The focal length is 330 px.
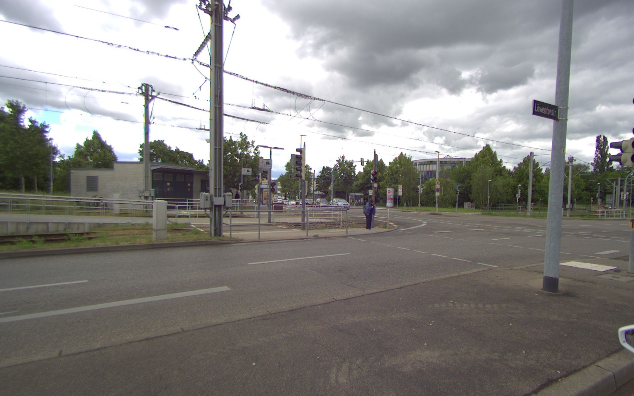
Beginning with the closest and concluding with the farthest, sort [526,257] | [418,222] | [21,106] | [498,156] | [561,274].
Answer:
[561,274], [526,257], [418,222], [21,106], [498,156]

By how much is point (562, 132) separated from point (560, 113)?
0.29 meters

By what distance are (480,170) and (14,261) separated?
195 feet

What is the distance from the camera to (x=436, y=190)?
150ft

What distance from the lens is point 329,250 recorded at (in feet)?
29.5

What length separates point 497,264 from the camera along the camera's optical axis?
7.14 metres

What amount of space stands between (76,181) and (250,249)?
2789cm

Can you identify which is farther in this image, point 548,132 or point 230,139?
point 230,139

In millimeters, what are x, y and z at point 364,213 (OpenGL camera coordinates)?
(2205, -614, -15956)

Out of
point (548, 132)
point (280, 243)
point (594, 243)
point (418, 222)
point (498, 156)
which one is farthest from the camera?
point (498, 156)

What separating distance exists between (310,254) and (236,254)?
6.12ft

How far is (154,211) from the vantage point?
33.0 feet

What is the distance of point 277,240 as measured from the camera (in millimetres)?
10869

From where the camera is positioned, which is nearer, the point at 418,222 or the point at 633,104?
the point at 633,104

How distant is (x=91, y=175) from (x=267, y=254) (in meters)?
27.5

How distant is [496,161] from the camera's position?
65872mm

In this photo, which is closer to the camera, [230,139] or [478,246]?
[478,246]

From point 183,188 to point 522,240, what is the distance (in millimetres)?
27807

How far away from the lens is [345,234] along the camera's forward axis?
12.9 metres

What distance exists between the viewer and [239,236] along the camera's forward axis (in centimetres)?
1081

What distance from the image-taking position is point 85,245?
832 centimetres

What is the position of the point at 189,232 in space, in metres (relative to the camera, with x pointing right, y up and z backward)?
(-4.83, -1.15, -12.06)

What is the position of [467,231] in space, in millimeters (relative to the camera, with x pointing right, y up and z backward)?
(6988, -1424, -15342)
